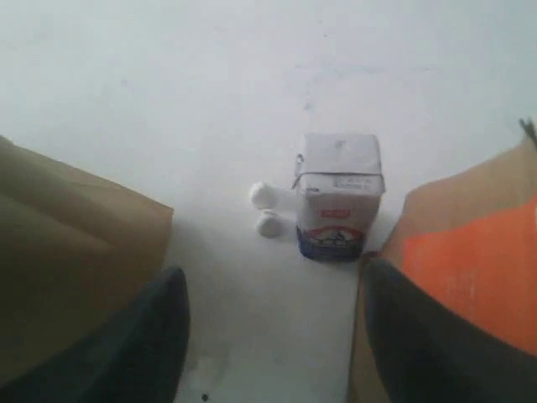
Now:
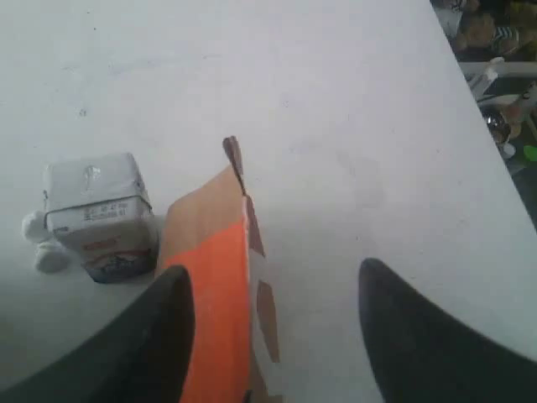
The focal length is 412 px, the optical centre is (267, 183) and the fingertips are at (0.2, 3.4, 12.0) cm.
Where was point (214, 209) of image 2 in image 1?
[477, 195]
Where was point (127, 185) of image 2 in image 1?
[372, 164]
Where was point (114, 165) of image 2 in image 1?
[362, 144]
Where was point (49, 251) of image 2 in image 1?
[271, 217]
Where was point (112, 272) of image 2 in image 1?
[326, 248]
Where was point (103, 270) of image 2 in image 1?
[320, 243]
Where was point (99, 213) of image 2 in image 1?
[346, 183]
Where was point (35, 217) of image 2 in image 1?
[263, 186]
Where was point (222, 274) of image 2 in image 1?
[495, 255]
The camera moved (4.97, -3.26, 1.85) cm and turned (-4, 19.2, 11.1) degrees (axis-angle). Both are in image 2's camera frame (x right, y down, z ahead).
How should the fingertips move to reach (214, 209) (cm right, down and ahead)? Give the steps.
Same point in image 1: (477, 195)
Lens distortion: small
Without the rotation = (477, 195) rotated by (4, -19.2, -11.1) degrees = (321, 142)
Disparity in x = 321 - 214 = 107 px
Pixels from centre = 321 - 267 = 54 px
Depth = (focal length × move right - pixels from centre × move ahead) / disparity = (412 × 4.97 - 54 × 1.85) / 107 = (2047.64 - 99.9) / 107 = 1947.74 / 107 = 18.2 cm
Right of the camera = (x - centre x) × depth / focal length = (214 - 267) × 18.2 / 412 = -2.3 cm
Down from the camera = (y - centre y) × depth / focal length = (209 - 183) × 18.2 / 412 = 1.1 cm
Offset = (right, down, depth) - fingertips = (-2.3, 1.1, 18.2) - (0.2, 3.4, 12.0) = (-2.5, -2.3, 6.2) cm
If I closed now, would that point be between the fingertips? no
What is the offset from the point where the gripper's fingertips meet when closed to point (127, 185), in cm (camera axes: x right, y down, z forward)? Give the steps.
Same point in image 1: (372, 164)
Lens distortion: small
Without the rotation = (372, 164) rotated by (4, -19.2, -11.1) degrees = (224, 130)
Disparity in x = 224 - 127 = 97 px
Pixels from centre = 224 - 267 = -43 px
Depth = (focal length × move right - pixels from centre × move ahead) / disparity = (412 × 4.97 - (-43) × 1.85) / 97 = (2047.64 - (-79.55)) / 97 = 2127.19 / 97 = 21.9 cm
Right of the camera = (x - centre x) × depth / focal length = (127 - 267) × 21.9 / 412 = -7.4 cm
Down from the camera = (y - centre y) × depth / focal length = (185 - 183) × 21.9 / 412 = 0.1 cm
Offset = (right, down, depth) - fingertips = (-7.4, 0.1, 21.9) - (0.2, 3.4, 12.0) = (-7.6, -3.3, 9.9) cm
If I closed now, would that point be between the fingertips? no
